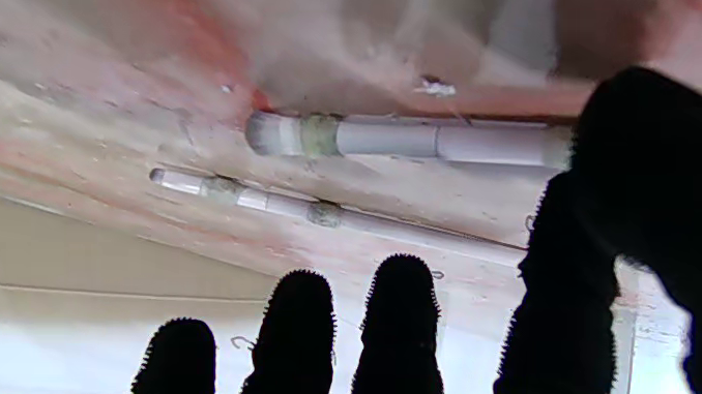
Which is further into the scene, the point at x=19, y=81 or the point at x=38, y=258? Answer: point at x=38, y=258
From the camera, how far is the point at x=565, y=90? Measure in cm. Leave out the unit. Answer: 10.3
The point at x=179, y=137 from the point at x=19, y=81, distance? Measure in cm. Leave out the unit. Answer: 4.8
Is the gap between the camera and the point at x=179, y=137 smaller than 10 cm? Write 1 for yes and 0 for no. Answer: 0
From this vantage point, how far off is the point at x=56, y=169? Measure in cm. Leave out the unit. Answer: 29.1
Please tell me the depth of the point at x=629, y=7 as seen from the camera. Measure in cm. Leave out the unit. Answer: 7.8
